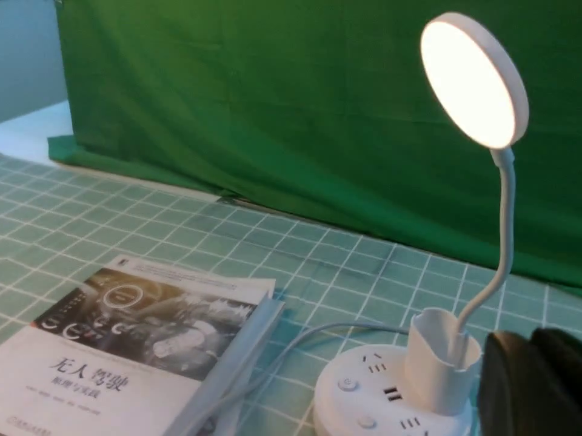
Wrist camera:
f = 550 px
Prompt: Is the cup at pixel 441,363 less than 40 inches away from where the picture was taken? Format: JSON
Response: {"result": true}

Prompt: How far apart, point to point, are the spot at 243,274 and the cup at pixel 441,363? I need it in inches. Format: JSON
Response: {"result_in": 11.1}

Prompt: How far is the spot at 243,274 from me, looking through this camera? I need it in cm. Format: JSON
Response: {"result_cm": 64.4}

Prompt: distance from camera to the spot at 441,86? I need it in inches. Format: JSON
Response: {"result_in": 14.0}

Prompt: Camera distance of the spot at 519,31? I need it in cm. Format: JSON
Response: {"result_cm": 55.3}

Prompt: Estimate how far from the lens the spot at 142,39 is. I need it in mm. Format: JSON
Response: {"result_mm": 765}

